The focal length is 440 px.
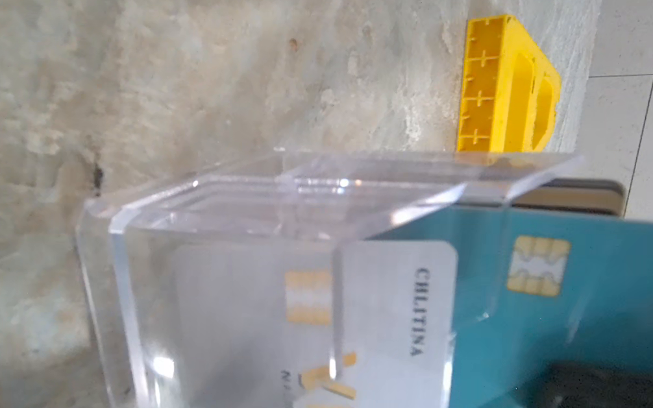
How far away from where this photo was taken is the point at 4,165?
6.3cm

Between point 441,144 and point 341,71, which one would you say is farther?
point 441,144

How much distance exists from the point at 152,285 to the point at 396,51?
0.125 meters

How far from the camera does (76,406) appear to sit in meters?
0.076

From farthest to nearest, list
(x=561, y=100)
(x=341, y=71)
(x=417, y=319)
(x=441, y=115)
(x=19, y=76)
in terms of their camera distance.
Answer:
(x=561, y=100)
(x=441, y=115)
(x=341, y=71)
(x=417, y=319)
(x=19, y=76)

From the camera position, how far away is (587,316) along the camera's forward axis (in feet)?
0.356

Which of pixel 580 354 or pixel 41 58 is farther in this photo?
pixel 580 354

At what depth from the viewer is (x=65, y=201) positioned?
2.83 inches

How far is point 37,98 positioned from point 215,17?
0.147ft

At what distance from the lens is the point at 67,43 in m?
0.070

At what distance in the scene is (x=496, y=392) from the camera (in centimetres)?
11.3

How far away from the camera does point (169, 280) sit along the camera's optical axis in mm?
92

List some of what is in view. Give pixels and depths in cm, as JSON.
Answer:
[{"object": "teal card marked VIP", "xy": [573, 330], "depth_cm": 10.9}]

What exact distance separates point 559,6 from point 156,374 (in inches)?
14.57

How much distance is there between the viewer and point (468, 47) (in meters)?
0.231

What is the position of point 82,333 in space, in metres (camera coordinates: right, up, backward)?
(-0.048, -0.024, -0.076)

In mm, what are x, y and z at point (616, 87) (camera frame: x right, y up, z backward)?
(326, 125, -603)

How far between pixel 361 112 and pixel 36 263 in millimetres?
116
